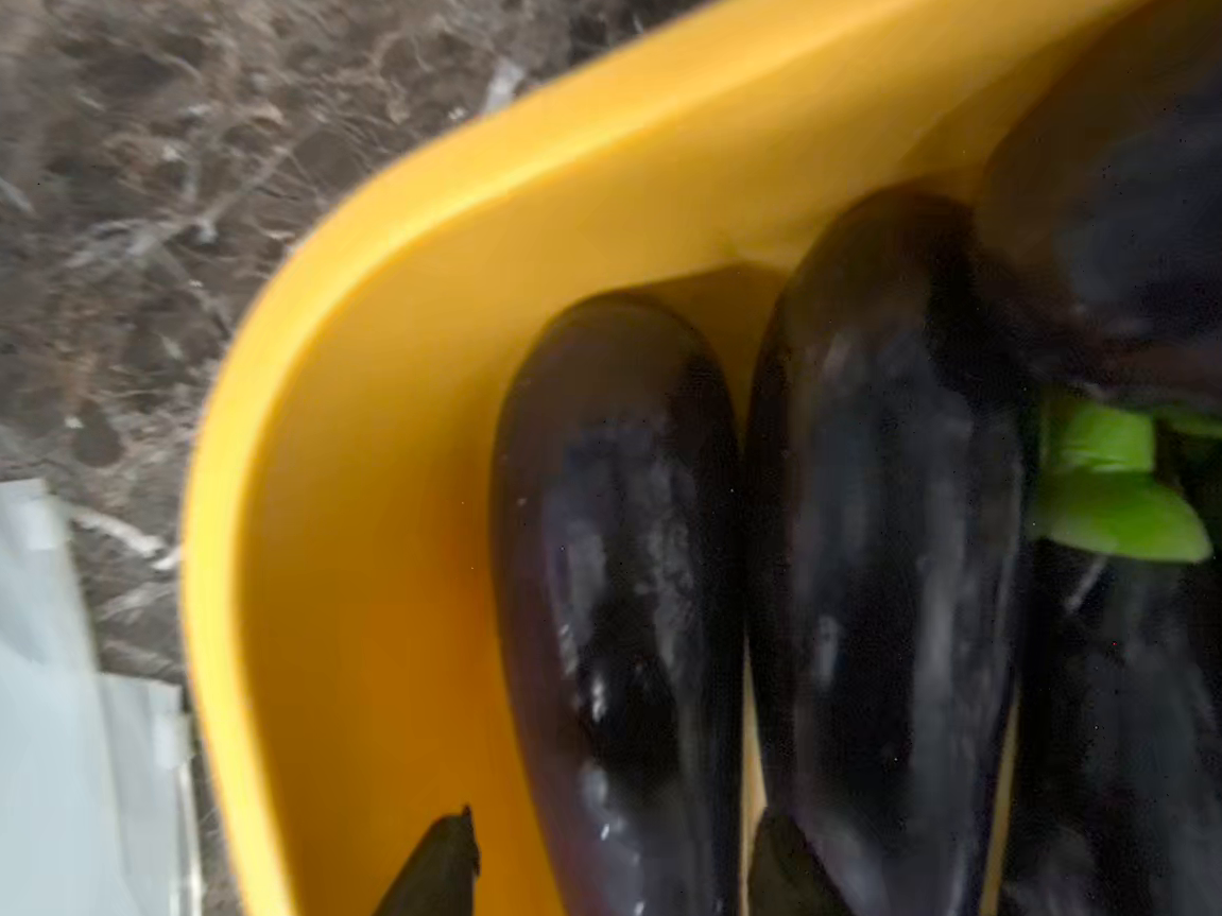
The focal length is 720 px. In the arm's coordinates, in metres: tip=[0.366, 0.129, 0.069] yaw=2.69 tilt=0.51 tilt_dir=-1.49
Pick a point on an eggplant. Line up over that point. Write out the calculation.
Eggplant: at (617, 584)
Where the gripper would land: (609, 836)
Error right in the picture: about 0.000 m
Error up in the picture: about 0.032 m
Picture right, in the arm's axes = (cos(yaw), sin(yaw)) = (cos(2.69), sin(2.69)) = (-0.900, 0.436)
Picture up, in the arm's axes = (-sin(yaw), cos(yaw)) = (-0.436, -0.900)
Move = error right * picture right + error up * picture up = 0.000 * (-0.900, 0.436) + 0.032 * (-0.436, -0.900) = (-0.014, -0.029) m
Goal = tip + move = (0.366, 0.129) + (-0.014, -0.029) = (0.352, 0.100) m
Distance to move = sqrt((-0.014)^2 + (-0.029)^2) = 0.032 m
Lined up before the move (within 0.02 m)? 0.032 >= 0.02, so no
